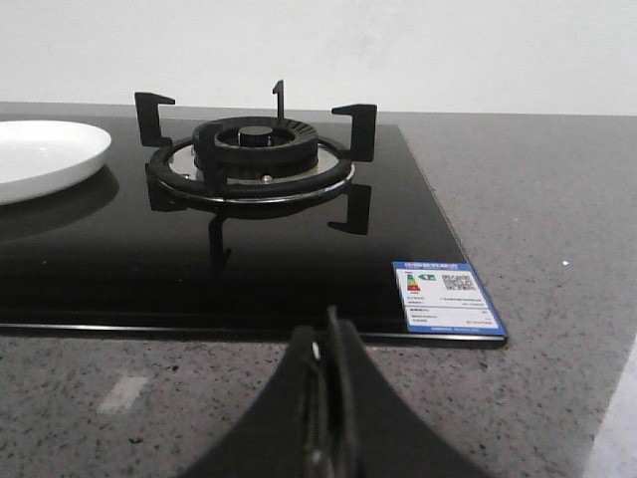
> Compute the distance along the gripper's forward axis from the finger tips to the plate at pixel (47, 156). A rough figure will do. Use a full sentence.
Moving straight along its axis, the tool tip reaches the level of the plate at pixel (47, 156) after 0.34 m.
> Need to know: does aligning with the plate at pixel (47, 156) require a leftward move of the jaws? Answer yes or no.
yes
